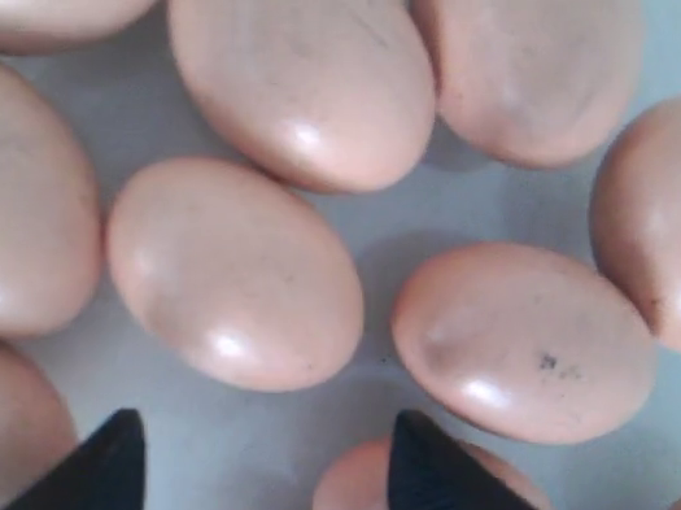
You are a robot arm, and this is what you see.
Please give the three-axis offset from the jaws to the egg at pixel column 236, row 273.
left 0.6 cm / up 3.4 cm / forward 0.5 cm
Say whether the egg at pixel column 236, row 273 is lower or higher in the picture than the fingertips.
higher
